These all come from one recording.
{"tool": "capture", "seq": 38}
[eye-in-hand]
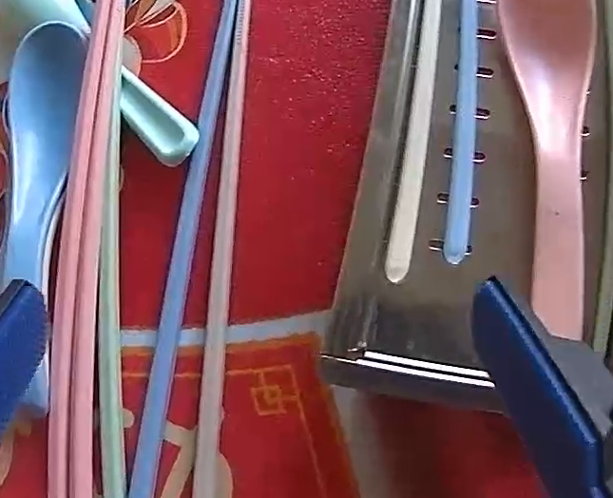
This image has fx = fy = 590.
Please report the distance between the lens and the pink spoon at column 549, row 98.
18.0 cm
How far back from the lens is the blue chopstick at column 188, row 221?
20.3 cm
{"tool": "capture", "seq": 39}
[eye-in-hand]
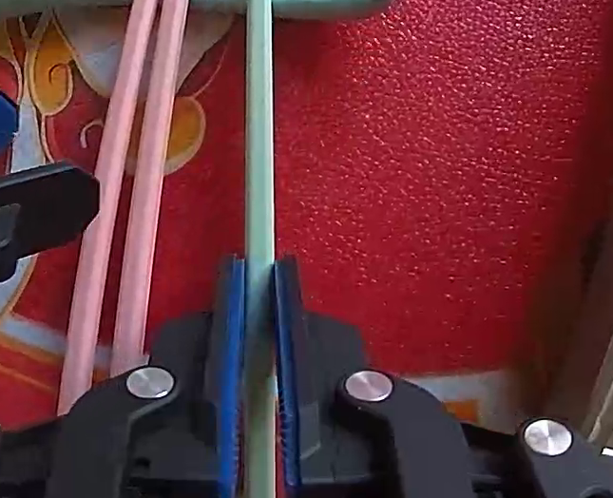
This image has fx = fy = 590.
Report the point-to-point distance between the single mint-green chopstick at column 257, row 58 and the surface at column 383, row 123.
3.3 cm
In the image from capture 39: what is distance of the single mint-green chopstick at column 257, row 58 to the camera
12.5 cm
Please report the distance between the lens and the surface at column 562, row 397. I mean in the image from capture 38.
8.5 cm
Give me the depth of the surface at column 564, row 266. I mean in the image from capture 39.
12.9 cm
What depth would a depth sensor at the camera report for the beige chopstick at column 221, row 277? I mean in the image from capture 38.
19.8 cm
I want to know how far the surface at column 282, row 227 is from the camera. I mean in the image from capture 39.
13.7 cm
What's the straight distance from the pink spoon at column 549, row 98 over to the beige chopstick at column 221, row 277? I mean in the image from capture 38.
12.6 cm
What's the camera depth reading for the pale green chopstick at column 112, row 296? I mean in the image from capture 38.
19.9 cm
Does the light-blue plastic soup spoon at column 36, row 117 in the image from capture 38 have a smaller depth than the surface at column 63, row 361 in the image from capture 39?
no
